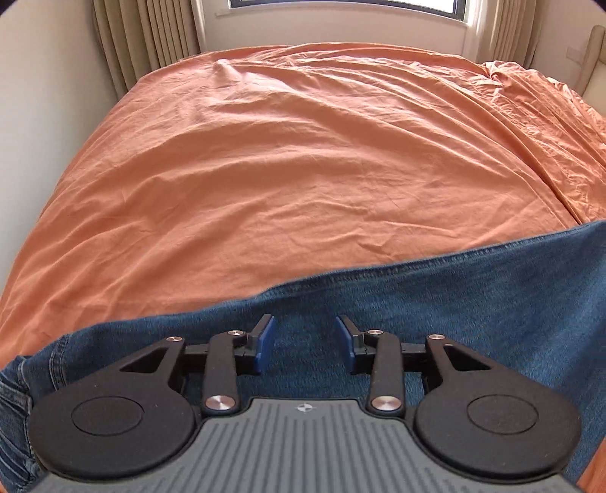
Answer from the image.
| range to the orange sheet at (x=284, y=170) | 30.7 cm |
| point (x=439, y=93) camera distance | 47.3 cm |
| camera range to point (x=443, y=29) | 109.0 cm |
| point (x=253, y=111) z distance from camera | 38.3 cm |
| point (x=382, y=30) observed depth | 111.5 cm |
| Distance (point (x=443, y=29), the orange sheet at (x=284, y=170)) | 165.9 cm |
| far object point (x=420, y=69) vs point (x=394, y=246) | point (x=420, y=69) |
